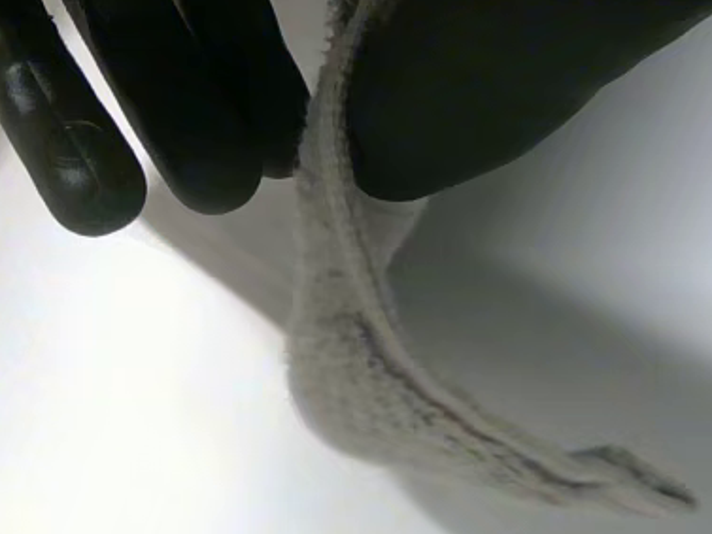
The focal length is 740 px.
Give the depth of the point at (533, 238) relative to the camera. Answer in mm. 299
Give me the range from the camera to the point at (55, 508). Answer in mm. 420
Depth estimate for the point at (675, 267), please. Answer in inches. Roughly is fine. 10
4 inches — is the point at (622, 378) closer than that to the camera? No.
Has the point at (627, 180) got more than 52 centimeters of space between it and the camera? No.
